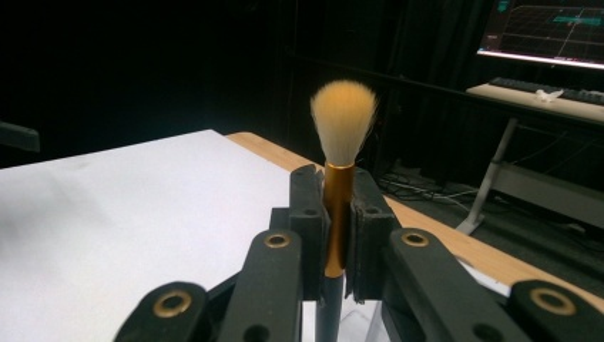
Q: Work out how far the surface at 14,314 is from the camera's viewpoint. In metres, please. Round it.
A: 0.26 metres
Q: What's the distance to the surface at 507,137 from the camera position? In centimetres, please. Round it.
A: 139 centimetres
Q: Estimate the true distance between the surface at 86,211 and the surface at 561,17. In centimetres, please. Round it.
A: 165 centimetres
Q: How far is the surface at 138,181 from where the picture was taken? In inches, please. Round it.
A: 19 inches
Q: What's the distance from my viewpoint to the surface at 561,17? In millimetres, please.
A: 1199 millimetres
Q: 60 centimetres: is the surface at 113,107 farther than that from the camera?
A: yes
